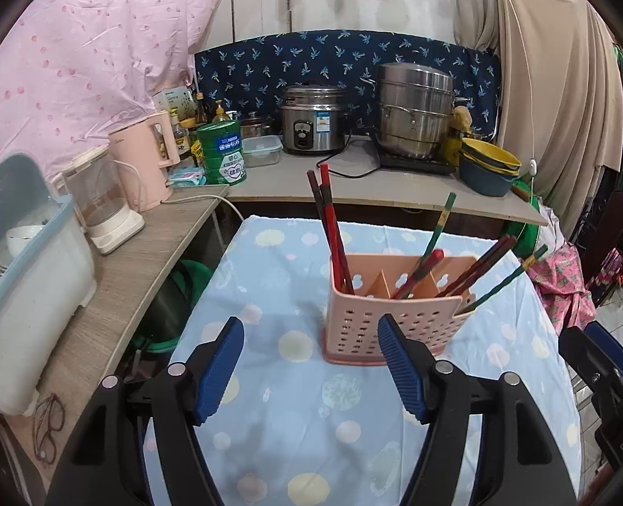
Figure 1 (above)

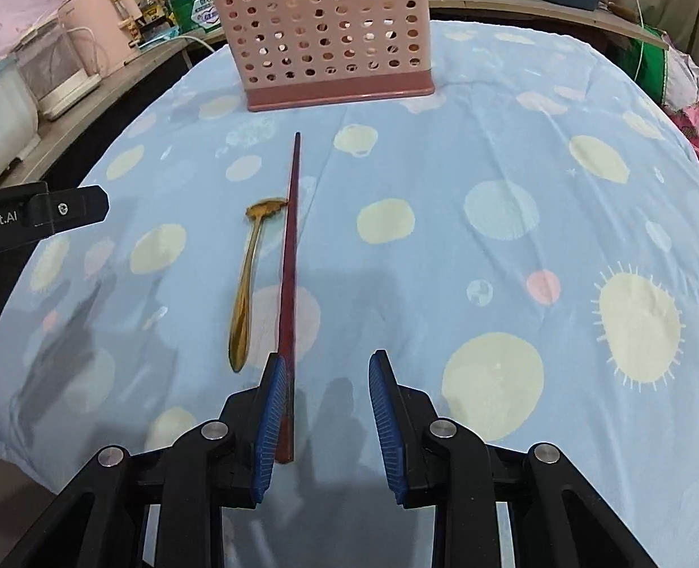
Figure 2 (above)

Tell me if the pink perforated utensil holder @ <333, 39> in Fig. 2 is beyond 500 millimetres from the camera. No.
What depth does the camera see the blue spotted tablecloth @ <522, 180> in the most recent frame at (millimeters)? 200
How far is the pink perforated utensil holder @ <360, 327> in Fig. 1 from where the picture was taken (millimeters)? 255
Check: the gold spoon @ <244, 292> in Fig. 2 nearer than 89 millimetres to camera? No.
